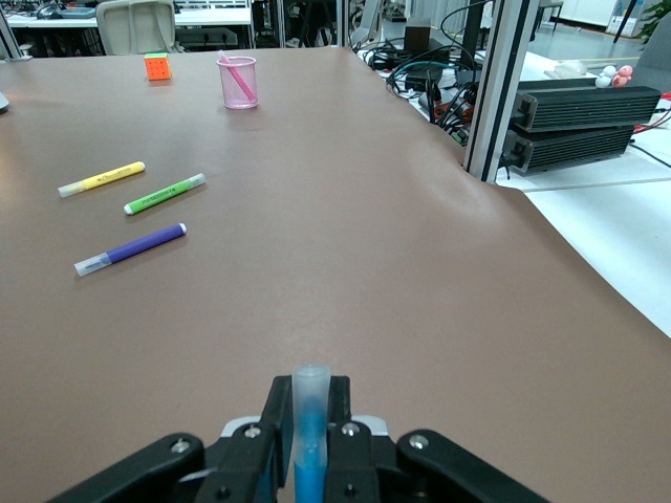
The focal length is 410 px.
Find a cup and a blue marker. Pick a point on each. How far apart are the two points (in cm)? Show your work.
Cup: pixel (238, 72), depth ≈ 90.3 cm
Blue marker: pixel (310, 379), depth ≈ 14.7 cm
Difference across the image ≈ 49.8 cm
Depth difference = 90.3 - 14.7 = 75.6 cm
Straight-line distance = √(difference across the image² + depth difference²) = √(49.8² + 75.6²) = 90.5 cm
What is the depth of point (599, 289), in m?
0.443
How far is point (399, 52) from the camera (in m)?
1.359
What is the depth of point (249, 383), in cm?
34.5
